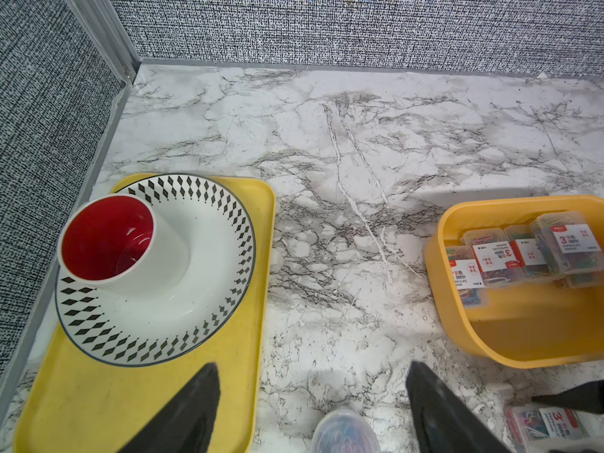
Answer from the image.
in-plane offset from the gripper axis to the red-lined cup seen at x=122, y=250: Left 8.0 in and down 2.1 in.
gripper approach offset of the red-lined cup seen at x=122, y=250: 6.8 in.
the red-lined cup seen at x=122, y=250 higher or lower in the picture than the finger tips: Higher.
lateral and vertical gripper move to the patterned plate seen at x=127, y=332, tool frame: Left 7.4 in and down 4.6 in.
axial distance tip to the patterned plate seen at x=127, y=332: 4.9 in.
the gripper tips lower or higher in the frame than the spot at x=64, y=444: Higher.
